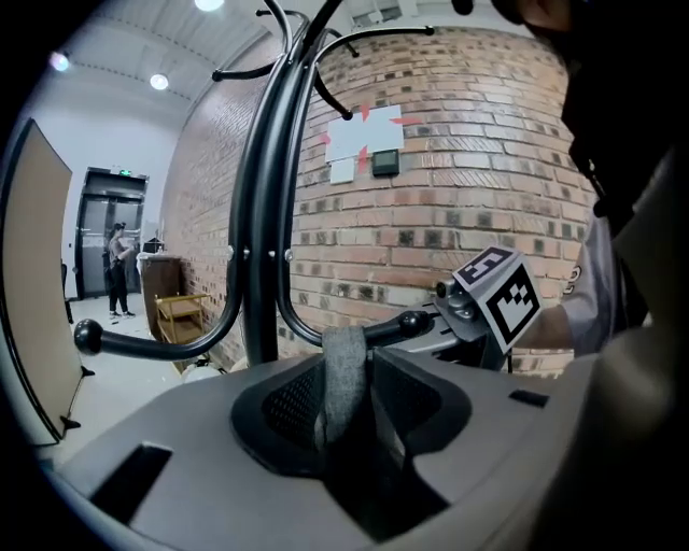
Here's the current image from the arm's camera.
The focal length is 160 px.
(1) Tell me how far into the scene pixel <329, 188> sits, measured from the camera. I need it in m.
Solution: 0.547 metres.
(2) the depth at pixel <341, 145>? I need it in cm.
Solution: 51.3 centimetres.
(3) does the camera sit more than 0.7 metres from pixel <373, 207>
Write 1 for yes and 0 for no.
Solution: 0
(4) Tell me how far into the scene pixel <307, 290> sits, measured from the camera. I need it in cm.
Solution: 61.4 centimetres.
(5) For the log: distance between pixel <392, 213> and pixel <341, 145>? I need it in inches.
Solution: 13.3 inches.
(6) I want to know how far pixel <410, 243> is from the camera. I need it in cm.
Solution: 45.2 centimetres.
